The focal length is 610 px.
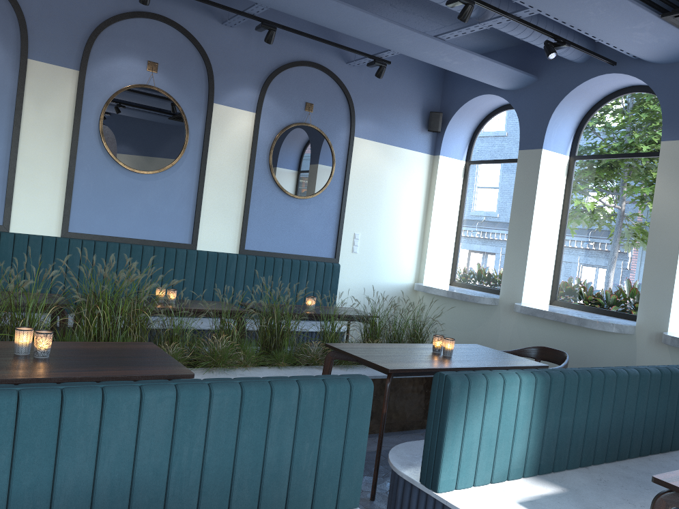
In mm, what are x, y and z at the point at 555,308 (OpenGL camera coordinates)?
(2305, -570, -6448)

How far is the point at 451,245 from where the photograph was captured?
813 centimetres

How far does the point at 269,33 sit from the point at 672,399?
4625mm

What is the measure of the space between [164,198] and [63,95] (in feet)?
4.27

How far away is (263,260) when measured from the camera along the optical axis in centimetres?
665

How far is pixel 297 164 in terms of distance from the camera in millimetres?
6842

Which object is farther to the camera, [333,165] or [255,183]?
[333,165]

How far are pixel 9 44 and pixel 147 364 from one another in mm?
3816

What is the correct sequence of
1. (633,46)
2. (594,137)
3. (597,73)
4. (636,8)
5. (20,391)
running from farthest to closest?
(594,137) → (597,73) → (633,46) → (636,8) → (20,391)

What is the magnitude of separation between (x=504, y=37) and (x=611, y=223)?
2361 mm

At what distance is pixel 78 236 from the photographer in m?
5.63

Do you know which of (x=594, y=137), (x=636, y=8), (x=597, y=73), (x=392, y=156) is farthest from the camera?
(x=392, y=156)

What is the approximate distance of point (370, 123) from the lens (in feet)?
24.1

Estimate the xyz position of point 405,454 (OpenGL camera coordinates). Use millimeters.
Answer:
(323, -983, -2980)

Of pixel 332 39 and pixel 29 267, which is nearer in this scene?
pixel 29 267

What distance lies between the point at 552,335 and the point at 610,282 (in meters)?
0.83

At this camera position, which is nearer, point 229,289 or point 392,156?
point 229,289

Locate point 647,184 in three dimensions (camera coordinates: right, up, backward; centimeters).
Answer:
(307, 70, -603)

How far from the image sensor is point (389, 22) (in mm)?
5487

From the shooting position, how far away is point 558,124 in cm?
657

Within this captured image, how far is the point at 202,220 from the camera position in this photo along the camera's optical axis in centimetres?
630

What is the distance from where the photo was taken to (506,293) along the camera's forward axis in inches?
266

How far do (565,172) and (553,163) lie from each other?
0.23m
